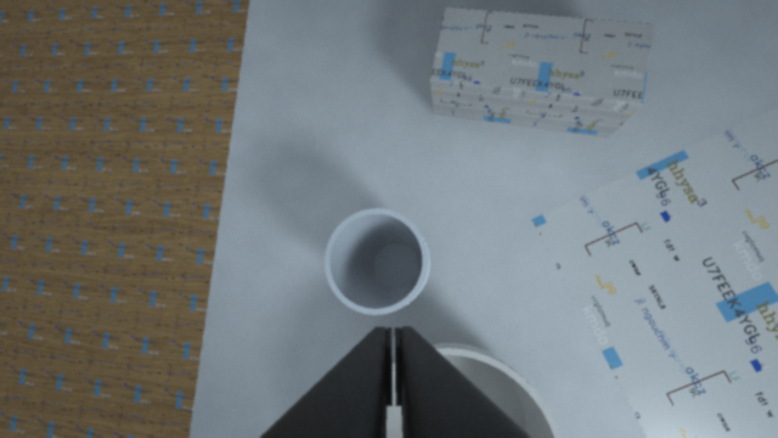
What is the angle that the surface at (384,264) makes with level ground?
roughly 0°

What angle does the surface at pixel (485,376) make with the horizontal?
roughly 0°

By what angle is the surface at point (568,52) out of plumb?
roughly 90°

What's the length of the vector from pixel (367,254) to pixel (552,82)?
roughly 188 millimetres

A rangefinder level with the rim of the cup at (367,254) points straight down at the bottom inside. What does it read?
roughly 87 millimetres

